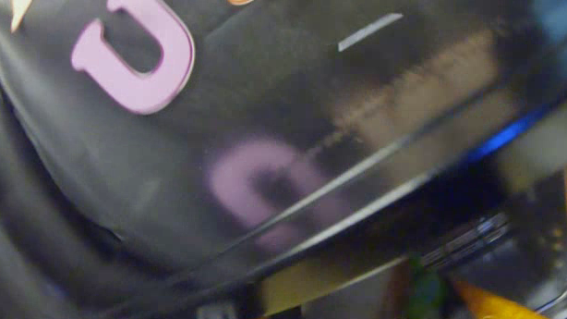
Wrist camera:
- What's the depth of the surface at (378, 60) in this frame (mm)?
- Approx. 485 mm.
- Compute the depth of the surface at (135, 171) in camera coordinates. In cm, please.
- Approx. 68.1 cm.
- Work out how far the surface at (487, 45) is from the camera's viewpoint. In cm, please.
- Approx. 43.1 cm.
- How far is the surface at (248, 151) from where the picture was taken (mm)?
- Approx. 623 mm.
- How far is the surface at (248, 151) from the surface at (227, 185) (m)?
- Approx. 0.112 m.
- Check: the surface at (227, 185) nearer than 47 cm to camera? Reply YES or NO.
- NO.
